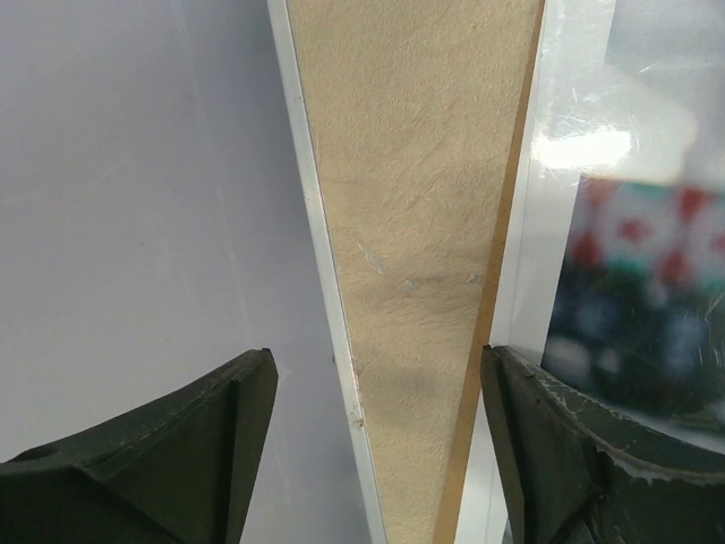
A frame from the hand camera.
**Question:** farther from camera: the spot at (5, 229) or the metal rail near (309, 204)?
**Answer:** Out of the spot at (5, 229) and the metal rail near (309, 204), the one further from the camera is the metal rail near (309, 204).

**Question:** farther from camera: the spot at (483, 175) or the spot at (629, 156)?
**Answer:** Out of the spot at (483, 175) and the spot at (629, 156), the one further from the camera is the spot at (483, 175).

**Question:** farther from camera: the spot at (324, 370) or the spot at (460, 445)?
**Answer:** Out of the spot at (324, 370) and the spot at (460, 445), the one further from the camera is the spot at (324, 370).

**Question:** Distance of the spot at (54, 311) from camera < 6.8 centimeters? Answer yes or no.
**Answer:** No

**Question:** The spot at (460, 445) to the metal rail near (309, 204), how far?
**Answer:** The 3D distance between the spot at (460, 445) and the metal rail near (309, 204) comes to 10.9 centimeters.

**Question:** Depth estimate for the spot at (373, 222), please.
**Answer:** The picture puts the spot at (373, 222) at a depth of 16.7 centimeters.

